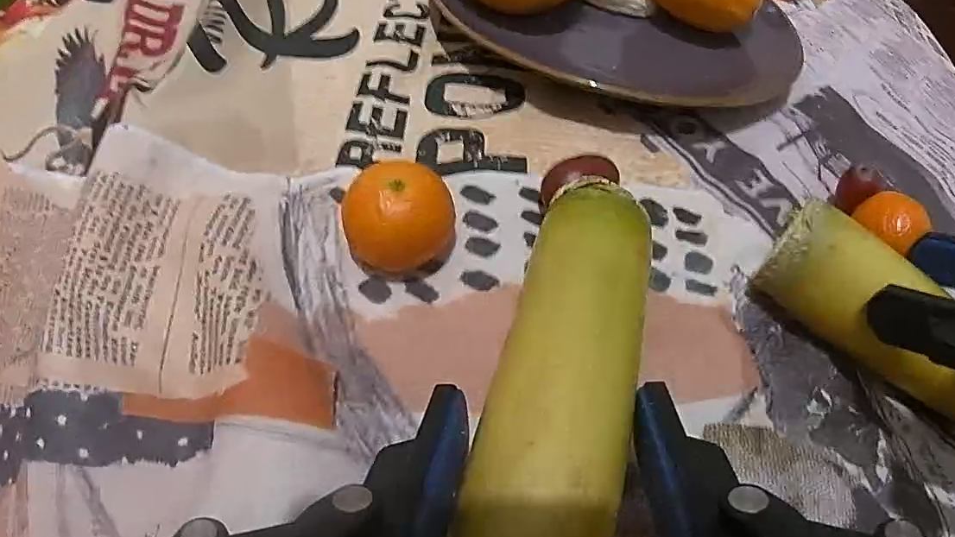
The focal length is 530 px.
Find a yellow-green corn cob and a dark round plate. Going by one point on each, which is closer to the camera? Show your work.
Yellow-green corn cob: pixel (549, 453), depth ~ 9.5 cm
Dark round plate: pixel (660, 60), depth ~ 23.4 cm
Depths: 9.5 < 23.4
Closer: yellow-green corn cob
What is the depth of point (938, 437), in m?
0.14
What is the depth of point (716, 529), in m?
0.07
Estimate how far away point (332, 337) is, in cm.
13.9
